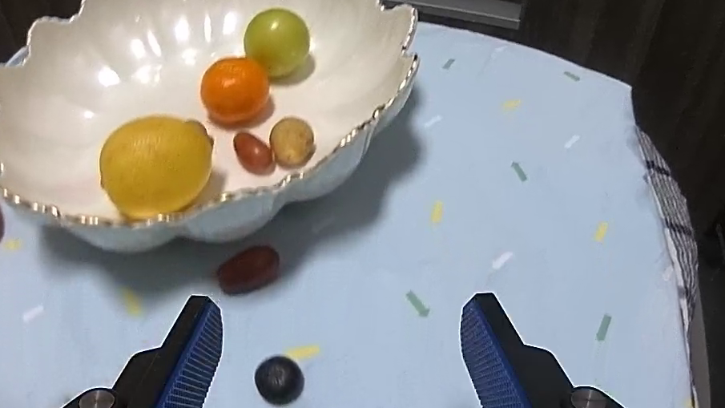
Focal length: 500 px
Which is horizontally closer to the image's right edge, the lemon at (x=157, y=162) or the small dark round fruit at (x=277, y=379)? the small dark round fruit
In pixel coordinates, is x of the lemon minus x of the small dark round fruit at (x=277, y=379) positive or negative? negative
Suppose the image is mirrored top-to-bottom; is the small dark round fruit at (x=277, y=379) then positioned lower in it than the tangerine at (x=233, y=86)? no
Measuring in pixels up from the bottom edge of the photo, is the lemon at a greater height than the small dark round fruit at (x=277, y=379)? yes
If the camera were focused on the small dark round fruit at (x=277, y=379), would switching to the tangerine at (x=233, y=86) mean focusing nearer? no
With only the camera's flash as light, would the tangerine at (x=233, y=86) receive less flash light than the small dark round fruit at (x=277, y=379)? yes
